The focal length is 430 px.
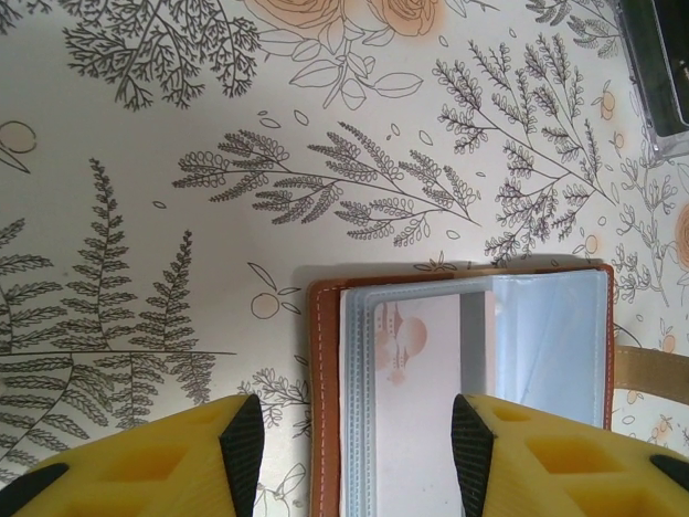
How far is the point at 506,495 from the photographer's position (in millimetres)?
64

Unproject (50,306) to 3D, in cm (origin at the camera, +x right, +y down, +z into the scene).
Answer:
(-7.1, 1.2, 10.4)

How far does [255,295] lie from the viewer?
12.8cm

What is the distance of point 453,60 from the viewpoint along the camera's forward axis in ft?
0.521

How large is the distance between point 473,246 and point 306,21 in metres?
0.099

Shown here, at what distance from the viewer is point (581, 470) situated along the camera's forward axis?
6.8cm

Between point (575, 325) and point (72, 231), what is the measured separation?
186 mm

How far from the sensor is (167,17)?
0.113m

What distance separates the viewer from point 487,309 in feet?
0.513

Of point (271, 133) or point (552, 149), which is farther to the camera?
point (552, 149)

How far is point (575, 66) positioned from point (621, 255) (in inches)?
3.74

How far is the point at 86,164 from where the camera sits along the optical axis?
0.106 m

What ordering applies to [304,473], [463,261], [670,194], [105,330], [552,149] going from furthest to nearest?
[670,194], [552,149], [463,261], [304,473], [105,330]

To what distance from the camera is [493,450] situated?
6.8cm

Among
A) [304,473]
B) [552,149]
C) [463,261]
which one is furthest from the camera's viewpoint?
[552,149]

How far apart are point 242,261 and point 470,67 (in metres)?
0.113

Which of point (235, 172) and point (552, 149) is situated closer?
point (235, 172)

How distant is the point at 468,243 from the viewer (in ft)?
0.545

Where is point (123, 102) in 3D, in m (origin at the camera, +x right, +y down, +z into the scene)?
(-0.057, -0.040, 0.109)

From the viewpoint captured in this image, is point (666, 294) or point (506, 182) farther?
point (666, 294)

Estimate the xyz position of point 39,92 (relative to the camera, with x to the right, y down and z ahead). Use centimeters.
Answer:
(-7.2, -3.9, 10.1)

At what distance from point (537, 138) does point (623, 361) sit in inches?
4.66

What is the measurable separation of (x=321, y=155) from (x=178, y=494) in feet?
0.338
